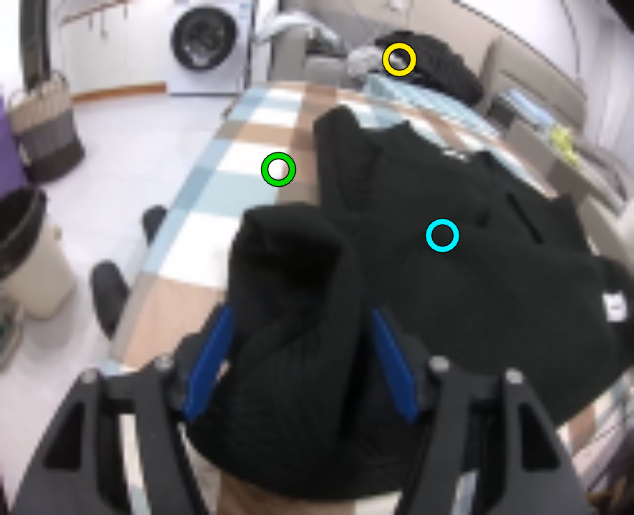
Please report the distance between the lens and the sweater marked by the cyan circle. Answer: 19.8 centimetres
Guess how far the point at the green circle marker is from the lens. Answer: 26.9 centimetres
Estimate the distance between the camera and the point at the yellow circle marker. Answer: 130.9 centimetres
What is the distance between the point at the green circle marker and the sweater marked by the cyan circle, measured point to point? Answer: 17.2 centimetres
